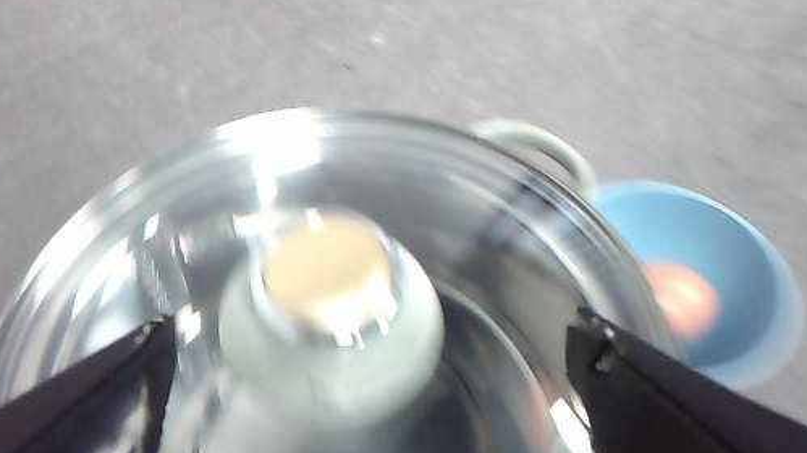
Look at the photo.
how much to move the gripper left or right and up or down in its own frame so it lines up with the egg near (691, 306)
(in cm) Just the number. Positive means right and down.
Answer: [+16.6, +12.2]
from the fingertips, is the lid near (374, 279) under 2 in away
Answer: No.
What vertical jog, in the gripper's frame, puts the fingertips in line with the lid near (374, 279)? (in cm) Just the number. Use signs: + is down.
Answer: +2.8
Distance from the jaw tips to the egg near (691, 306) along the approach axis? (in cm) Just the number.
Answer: 22.5
